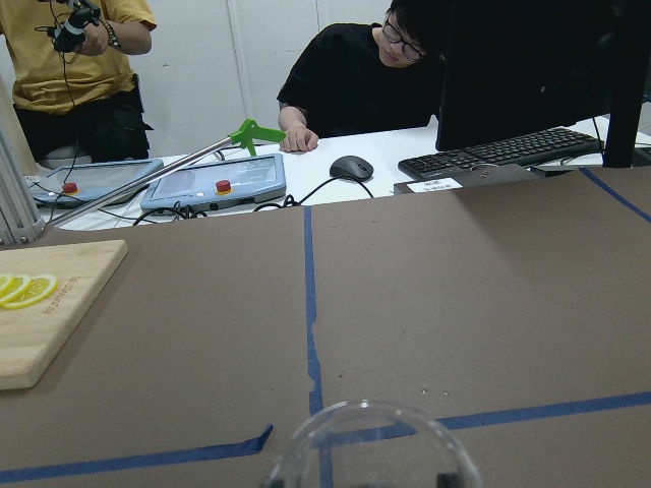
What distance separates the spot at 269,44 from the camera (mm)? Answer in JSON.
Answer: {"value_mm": 2315}
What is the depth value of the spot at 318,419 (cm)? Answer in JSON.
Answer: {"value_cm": 33.1}
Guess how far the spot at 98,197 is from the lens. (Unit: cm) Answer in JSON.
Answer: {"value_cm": 100.5}
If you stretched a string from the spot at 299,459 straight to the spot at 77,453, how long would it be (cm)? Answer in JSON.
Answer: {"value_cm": 16.2}
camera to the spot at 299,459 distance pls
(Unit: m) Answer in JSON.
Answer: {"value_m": 0.307}
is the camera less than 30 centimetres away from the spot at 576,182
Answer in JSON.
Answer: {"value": false}
